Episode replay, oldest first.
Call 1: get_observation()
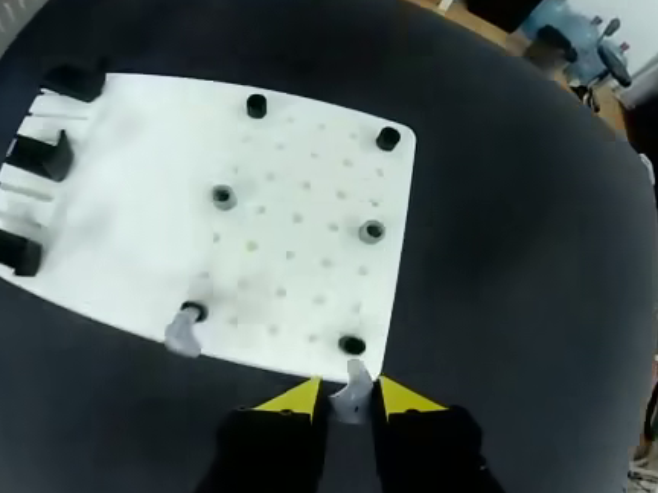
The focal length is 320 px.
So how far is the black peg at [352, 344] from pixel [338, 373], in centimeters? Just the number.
2.0

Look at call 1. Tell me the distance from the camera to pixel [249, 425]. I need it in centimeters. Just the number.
8.0

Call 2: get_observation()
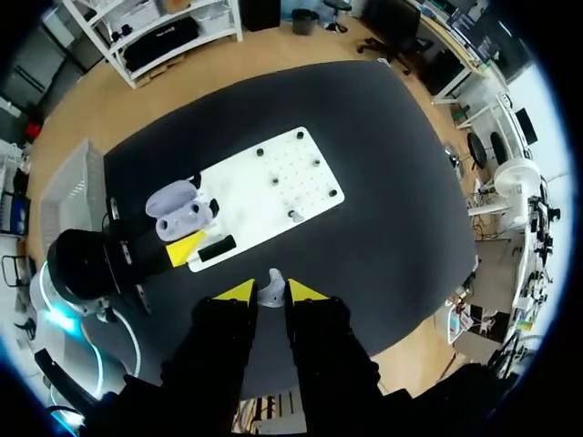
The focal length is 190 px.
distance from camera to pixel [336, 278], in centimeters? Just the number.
31.4

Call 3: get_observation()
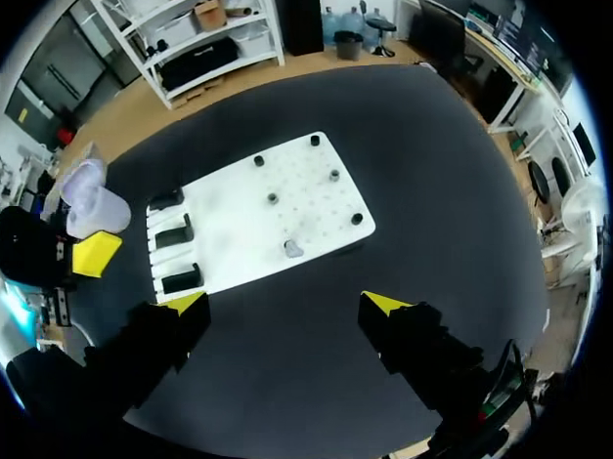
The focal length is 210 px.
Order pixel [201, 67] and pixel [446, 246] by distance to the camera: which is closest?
pixel [446, 246]

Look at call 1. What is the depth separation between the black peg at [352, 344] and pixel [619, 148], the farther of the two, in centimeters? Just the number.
11.5

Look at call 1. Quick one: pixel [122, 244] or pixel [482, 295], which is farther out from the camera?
pixel [482, 295]

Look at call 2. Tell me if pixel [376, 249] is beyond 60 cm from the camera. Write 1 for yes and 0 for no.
0

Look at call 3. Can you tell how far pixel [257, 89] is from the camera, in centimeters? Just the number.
32.0

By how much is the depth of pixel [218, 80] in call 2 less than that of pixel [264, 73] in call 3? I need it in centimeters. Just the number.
21.6

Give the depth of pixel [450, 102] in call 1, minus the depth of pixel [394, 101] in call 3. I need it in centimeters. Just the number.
-8.0

